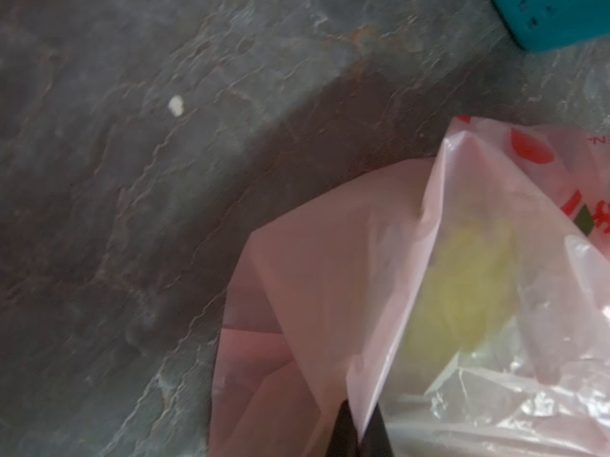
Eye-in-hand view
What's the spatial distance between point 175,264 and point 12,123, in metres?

Around 0.072 m.

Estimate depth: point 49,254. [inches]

Around 5.4 in.

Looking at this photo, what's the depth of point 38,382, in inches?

Around 5.3 in.

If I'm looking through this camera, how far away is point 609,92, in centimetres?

Around 20.7 cm.

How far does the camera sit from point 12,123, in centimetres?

Around 13.7 cm.

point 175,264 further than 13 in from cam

No.

